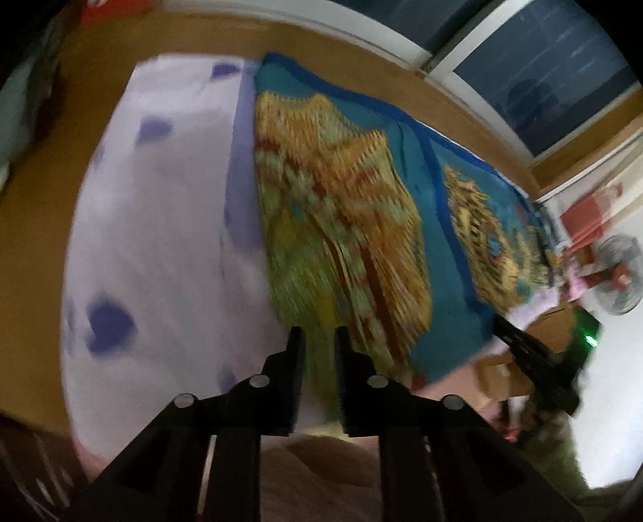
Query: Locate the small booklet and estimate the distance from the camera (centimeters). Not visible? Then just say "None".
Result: None
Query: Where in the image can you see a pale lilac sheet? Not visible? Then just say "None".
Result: (x=161, y=241)
